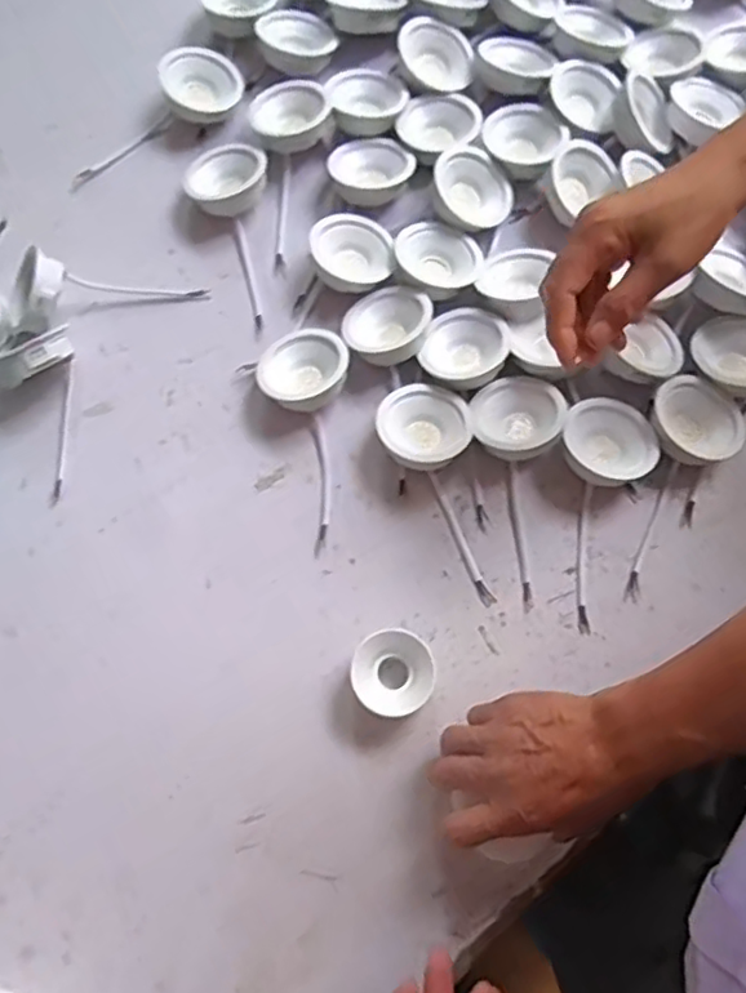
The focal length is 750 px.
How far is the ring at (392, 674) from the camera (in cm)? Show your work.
Edges: (393, 628), (393, 720)
Actual size ≈ 6.4 cm
Size in the image = 720 − 628 = 92 px
Depth = focal length × actual size ÷ size in the image = 750 × 6.4 ÷ 92 = 52.2 cm
